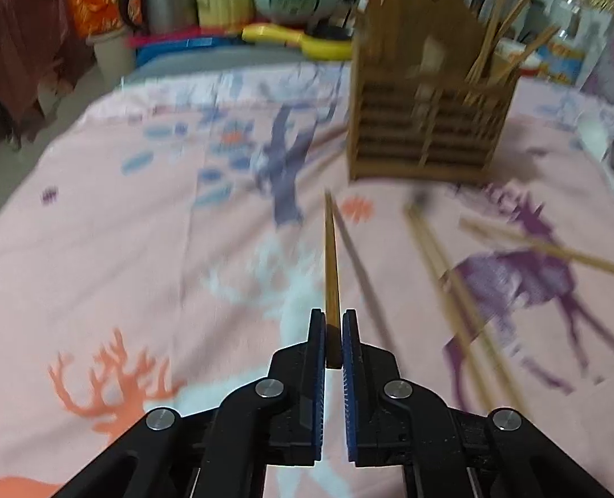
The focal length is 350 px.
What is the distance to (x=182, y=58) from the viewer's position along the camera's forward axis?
2.135 feet

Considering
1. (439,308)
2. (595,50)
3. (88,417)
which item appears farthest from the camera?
(595,50)

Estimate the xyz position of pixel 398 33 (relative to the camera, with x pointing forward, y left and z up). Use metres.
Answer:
(0.274, -0.082, 0.200)

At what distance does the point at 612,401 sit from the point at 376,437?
24.3 cm

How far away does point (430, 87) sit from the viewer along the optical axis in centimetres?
25.7

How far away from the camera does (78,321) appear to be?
0.712ft

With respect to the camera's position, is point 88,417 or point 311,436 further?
point 88,417

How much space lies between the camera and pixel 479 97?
0.846 ft

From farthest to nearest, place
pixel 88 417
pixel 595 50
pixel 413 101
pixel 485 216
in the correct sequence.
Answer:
pixel 595 50 > pixel 485 216 > pixel 413 101 > pixel 88 417

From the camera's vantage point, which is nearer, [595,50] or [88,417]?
[88,417]

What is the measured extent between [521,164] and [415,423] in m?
0.391

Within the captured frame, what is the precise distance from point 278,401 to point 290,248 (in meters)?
0.193

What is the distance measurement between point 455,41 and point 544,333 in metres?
0.273

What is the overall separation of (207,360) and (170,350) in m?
0.026

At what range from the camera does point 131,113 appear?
43.6 cm

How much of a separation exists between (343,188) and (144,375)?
0.228 meters

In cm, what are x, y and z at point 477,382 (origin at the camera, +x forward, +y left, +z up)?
(19.4, -10.7, -8.7)

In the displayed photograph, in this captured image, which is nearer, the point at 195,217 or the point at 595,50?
the point at 195,217

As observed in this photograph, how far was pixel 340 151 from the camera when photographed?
0.359m

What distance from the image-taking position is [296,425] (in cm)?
7.4

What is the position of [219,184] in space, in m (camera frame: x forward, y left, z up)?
(0.314, 0.081, 0.058)

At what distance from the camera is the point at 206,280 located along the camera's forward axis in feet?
0.808

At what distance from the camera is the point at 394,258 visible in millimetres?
264
